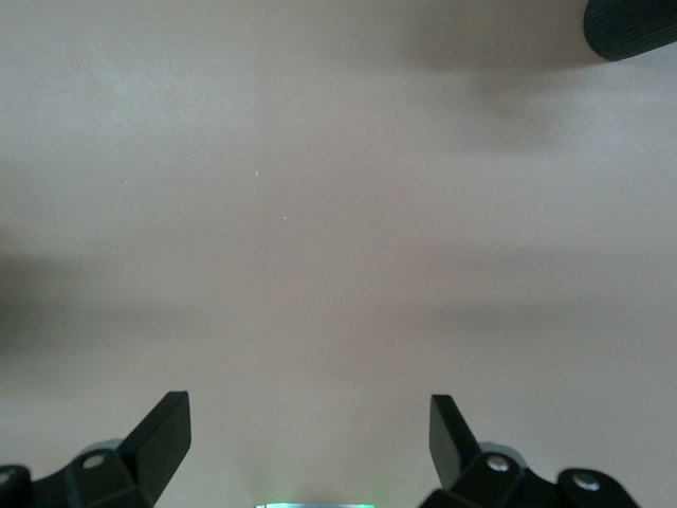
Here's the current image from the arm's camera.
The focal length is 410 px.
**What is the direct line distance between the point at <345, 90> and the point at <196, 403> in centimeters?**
49.8 cm

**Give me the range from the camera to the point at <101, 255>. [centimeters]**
56.2 cm

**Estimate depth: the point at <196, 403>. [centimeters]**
61.8 cm

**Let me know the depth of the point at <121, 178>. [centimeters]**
53.7 cm

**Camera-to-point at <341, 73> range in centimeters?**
50.8 cm

